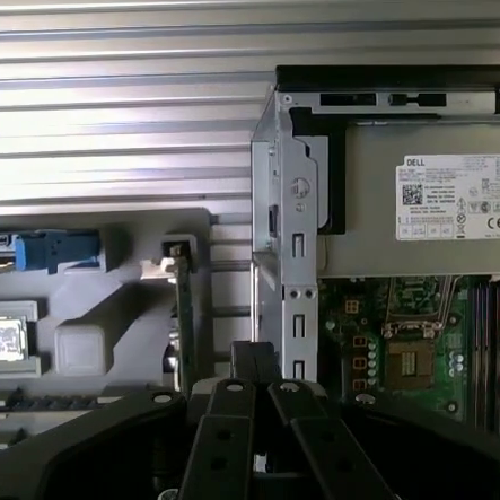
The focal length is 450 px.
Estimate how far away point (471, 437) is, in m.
0.089
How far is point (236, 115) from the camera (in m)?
0.373
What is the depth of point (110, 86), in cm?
37.1
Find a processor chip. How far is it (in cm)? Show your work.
Location: (2, 335)
Endpoints: (4, 318), (4, 361)
Span in pixels = 361 - 318 = 43 px
Real span ≈ 3.5 cm
Depth = focal length × real span / span in pixels = 450 × 3.5 / 43 = 36.6 cm
